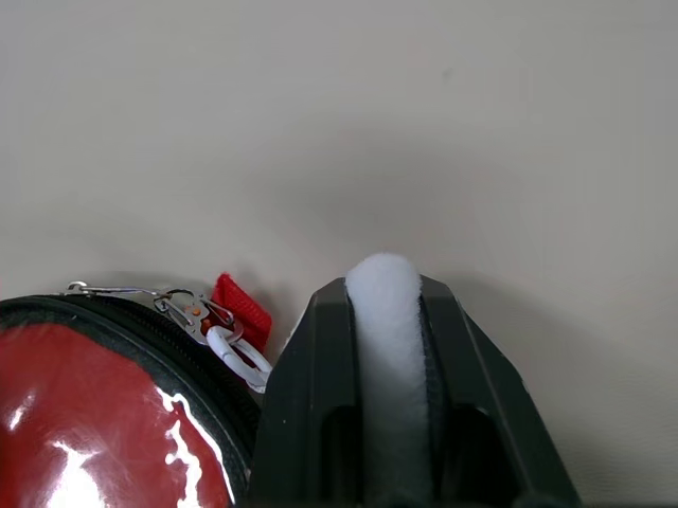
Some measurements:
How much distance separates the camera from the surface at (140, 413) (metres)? About 0.099 meters
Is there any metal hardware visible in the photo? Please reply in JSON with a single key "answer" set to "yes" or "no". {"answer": "yes"}
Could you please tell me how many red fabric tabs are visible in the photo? There is one red fabric tab visible.
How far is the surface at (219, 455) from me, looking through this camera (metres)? About 0.091 meters
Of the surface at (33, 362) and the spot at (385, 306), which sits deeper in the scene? The surface at (33, 362)
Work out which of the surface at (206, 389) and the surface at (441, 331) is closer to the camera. The surface at (441, 331)
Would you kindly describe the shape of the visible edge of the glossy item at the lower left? Its visible edge is curved and rounded.
